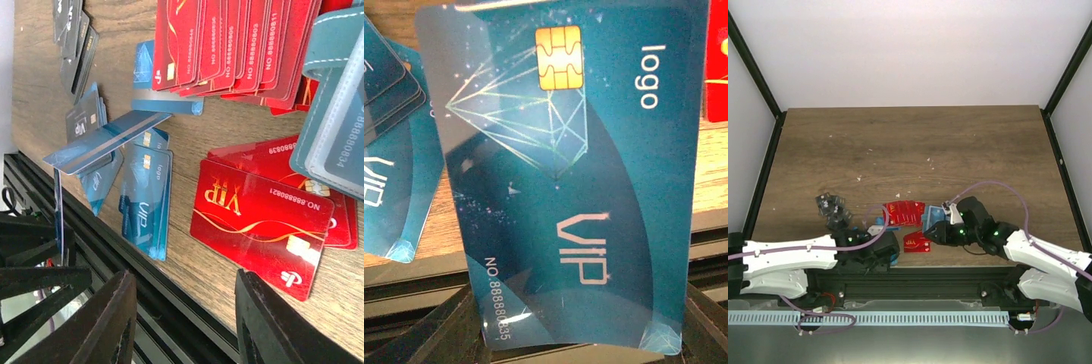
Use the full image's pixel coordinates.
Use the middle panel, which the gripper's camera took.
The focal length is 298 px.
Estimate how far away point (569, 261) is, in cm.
7.3
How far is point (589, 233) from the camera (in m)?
0.070
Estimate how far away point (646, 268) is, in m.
0.073
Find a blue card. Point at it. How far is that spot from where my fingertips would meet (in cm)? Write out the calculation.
Where the fingertips would meet: pixel (577, 292), depth ~ 9.5 cm
Blue card: pixel (572, 174), depth ~ 6.5 cm
Forward = object depth - fingertip depth = 6.5 - 9.5 = -3.0 cm
Right of the fingertips ~ -0.1 cm
Down from the fingertips ~ -3.7 cm
Straight-line distance = sqrt(forward**2 + right**2 + down**2) = sqrt((-3.0)**2 + (-0.1)**2 + (-3.7)**2) = 4.8 cm
